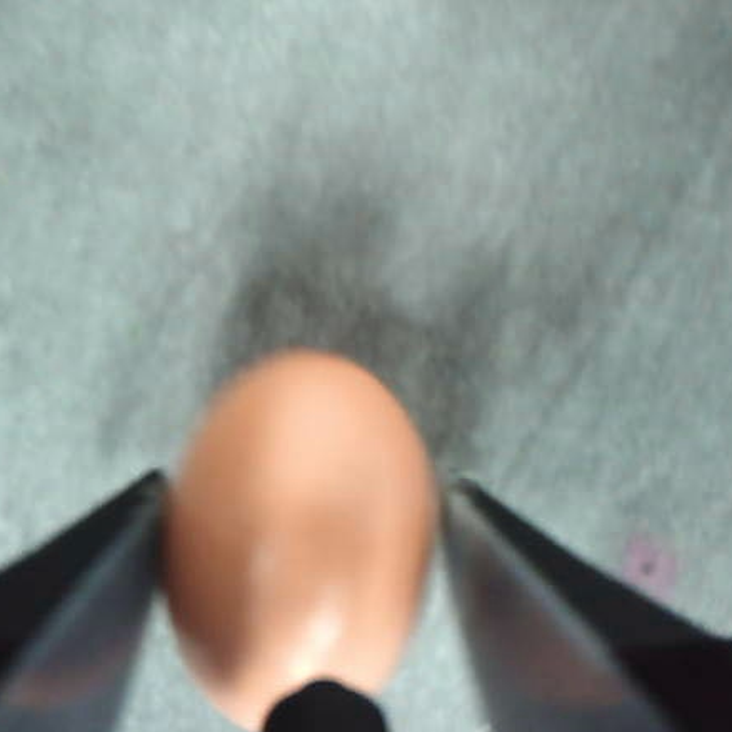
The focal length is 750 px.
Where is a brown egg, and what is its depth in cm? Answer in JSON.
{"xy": [299, 521], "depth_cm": 10.4}
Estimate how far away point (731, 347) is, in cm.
13.6
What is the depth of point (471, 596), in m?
0.115
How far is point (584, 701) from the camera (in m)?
0.083
